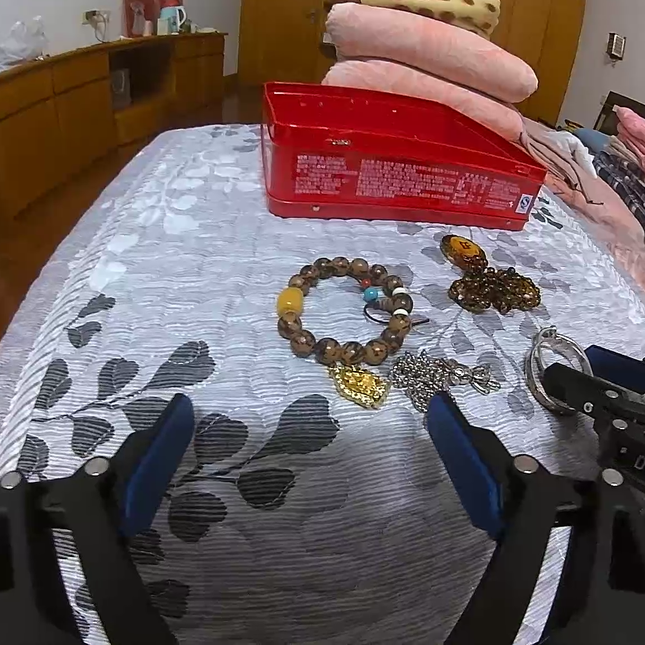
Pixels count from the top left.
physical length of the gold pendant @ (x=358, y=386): 0.027 meters
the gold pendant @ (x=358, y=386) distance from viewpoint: 0.142 meters
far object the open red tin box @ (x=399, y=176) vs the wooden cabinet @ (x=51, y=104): the wooden cabinet
